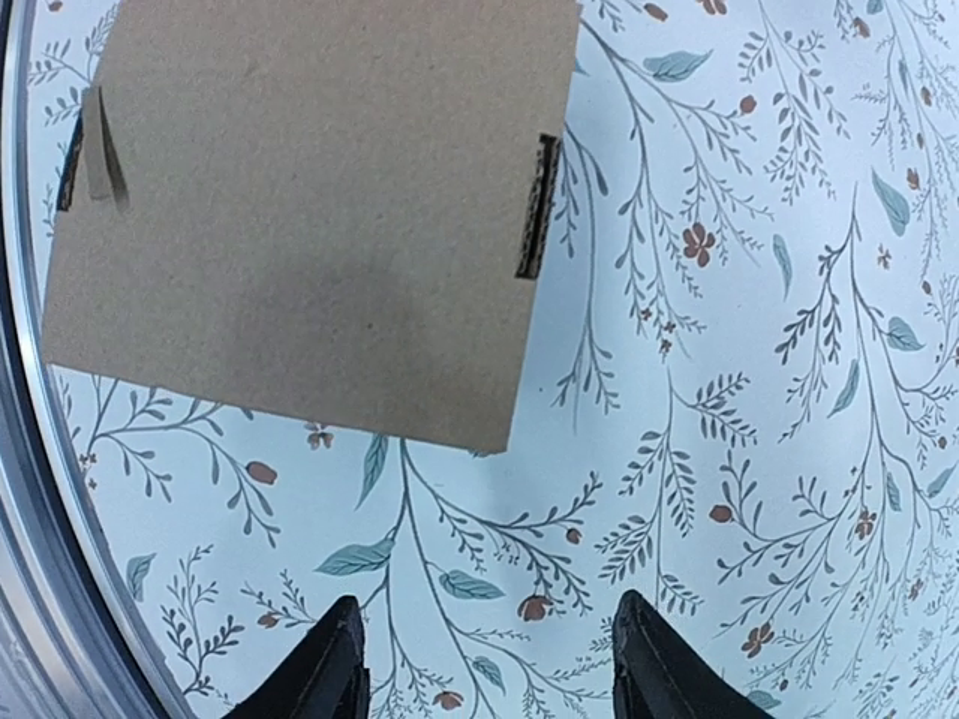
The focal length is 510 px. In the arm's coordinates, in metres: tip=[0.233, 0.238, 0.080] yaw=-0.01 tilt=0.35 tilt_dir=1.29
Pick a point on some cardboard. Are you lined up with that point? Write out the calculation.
Cardboard: at (304, 258)
Spot straight below the gripper: (464, 494)
Error right in the picture ~ -0.033 m
Error up in the picture ~ 0.073 m
Picture right, in the arm's axes = (cos(yaw), sin(yaw)) = (cos(-0.01), sin(-0.01)) = (1.000, -0.010)
Picture up, in the arm's axes = (-sin(yaw), cos(yaw)) = (0.010, 1.000)
Move = error right * picture right + error up * picture up = -0.033 * (1.000, -0.010) + 0.073 * (0.010, 1.000) = (-0.032, 0.073) m
Target = tip + move = (0.233, 0.238) + (-0.032, 0.073) = (0.201, 0.311) m
Length of the move = sqrt((-0.032)**2 + 0.073**2) = 0.080 m
Lined up (within 0.02 m)? 0.080 >= 0.02, so no
